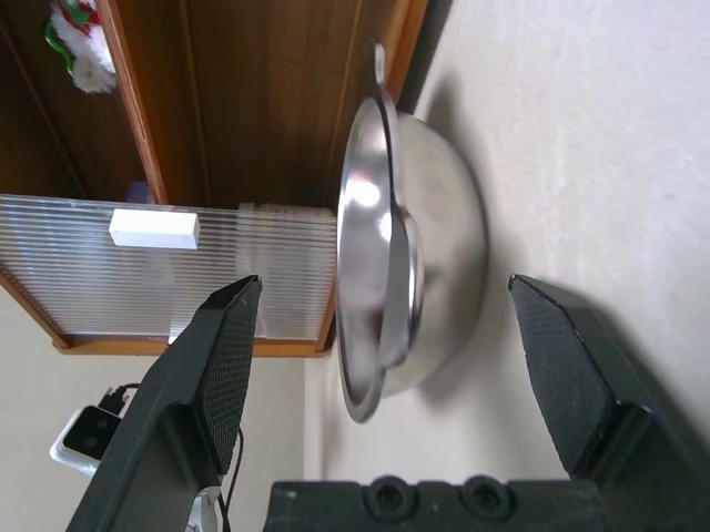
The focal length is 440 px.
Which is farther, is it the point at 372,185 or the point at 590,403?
the point at 372,185

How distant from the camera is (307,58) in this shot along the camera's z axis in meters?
0.398

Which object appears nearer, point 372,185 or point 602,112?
point 602,112

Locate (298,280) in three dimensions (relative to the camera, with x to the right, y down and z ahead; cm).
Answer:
(-4.3, 1.3, 37.2)

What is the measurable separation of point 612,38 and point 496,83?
0.056 metres

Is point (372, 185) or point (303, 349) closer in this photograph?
point (372, 185)

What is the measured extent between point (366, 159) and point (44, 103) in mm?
423

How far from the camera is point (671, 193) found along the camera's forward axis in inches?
3.26

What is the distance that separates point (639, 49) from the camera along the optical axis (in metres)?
0.091

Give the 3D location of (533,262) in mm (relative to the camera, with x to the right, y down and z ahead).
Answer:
(54, -1, 127)

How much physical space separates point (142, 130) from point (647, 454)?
11.37 inches

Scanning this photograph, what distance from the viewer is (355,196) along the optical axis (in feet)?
0.847

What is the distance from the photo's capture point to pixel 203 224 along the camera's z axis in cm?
31.9

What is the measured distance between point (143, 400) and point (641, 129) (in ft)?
0.356

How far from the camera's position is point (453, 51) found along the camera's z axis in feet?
0.636

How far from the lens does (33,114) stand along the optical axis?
45.3 cm

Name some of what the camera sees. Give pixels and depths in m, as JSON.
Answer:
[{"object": "bowl", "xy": [411, 233], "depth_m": 0.106}]

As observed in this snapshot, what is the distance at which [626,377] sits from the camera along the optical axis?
6.9 centimetres
